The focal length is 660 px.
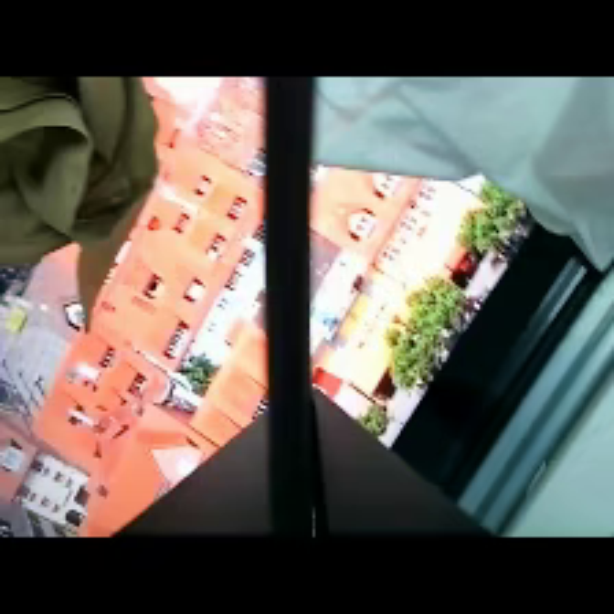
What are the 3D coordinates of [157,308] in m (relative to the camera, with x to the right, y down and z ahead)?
(-0.091, -0.006, 0.464)

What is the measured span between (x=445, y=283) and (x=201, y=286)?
167mm

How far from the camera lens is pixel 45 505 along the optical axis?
487 mm

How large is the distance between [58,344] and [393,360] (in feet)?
0.782

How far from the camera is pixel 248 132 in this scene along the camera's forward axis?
1.463 feet

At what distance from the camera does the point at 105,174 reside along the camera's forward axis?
43.9 cm

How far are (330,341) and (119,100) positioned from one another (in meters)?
0.210

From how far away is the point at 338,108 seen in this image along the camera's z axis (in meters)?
0.433

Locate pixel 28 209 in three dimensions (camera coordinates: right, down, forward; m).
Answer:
(-0.172, -0.072, 0.439)

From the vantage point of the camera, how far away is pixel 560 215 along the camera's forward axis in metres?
0.420

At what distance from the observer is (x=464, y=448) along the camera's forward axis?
45.4 centimetres

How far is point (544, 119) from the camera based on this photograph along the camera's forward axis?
40.3 centimetres

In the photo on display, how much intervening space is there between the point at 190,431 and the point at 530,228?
0.892 ft

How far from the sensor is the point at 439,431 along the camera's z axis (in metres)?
0.455

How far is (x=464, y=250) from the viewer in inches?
17.36

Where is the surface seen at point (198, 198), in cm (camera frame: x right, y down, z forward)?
(-6.0, -8.2, 45.4)

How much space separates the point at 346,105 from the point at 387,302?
13.4 cm

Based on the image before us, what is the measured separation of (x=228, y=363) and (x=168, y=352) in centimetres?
4.4
